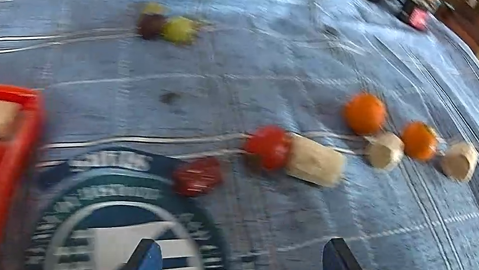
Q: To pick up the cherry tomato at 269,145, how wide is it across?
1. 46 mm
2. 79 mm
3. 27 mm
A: 3
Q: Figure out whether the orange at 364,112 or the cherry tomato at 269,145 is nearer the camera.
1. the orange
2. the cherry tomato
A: 2
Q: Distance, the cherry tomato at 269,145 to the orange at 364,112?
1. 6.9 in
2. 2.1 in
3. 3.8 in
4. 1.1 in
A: 3
